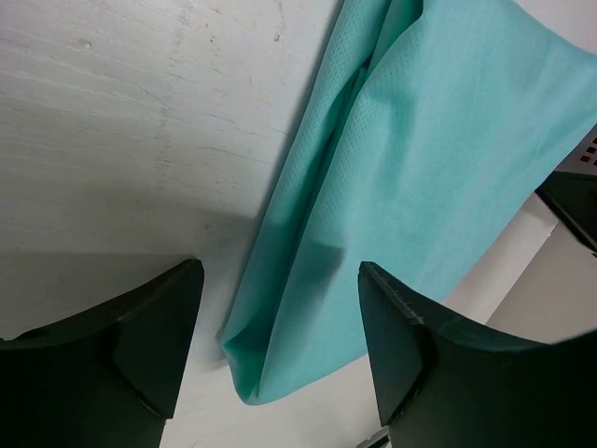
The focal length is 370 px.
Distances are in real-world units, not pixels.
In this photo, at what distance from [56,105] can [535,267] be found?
779 millimetres

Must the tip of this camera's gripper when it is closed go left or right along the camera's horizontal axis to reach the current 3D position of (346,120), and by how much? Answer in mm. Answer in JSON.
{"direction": "right", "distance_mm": 26}

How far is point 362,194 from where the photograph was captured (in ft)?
0.514

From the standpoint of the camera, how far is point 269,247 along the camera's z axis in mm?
162

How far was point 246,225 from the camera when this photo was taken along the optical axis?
6.10 inches

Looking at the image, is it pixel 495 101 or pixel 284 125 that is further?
pixel 495 101

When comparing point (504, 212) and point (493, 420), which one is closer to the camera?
point (493, 420)

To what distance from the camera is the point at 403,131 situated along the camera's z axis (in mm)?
150

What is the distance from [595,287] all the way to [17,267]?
78.4 cm

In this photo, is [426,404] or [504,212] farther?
[504,212]

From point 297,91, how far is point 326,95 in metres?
0.011

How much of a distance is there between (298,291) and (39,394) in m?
0.116

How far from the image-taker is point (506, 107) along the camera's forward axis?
192 mm

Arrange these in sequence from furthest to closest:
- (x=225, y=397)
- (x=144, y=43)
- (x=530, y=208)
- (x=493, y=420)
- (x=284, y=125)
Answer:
1. (x=530, y=208)
2. (x=225, y=397)
3. (x=284, y=125)
4. (x=144, y=43)
5. (x=493, y=420)

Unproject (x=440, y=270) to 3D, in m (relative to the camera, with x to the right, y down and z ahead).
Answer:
(0.107, 0.030, 0.261)

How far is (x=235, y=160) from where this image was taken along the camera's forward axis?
133 millimetres

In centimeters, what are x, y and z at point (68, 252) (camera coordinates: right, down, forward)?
(-6.9, 0.8, 11.3)

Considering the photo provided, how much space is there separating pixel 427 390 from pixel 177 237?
98 mm

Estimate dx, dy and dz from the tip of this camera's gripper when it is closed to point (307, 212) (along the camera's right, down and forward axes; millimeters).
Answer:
(12, -23, 11)

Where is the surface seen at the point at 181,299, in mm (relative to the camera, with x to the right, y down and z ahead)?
(-38, 25, 126)

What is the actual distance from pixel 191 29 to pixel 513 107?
17.7 cm

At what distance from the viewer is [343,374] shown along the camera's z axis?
33.5 cm

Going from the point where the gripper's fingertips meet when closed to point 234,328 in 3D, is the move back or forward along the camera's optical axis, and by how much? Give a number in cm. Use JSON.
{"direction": "forward", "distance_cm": 3.1}

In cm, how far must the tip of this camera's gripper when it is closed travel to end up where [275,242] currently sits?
1.6

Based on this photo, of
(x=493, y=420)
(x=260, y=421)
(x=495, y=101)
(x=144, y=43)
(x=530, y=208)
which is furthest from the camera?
(x=530, y=208)

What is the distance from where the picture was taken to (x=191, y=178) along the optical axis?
12.6cm

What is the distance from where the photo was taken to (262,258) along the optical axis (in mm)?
163
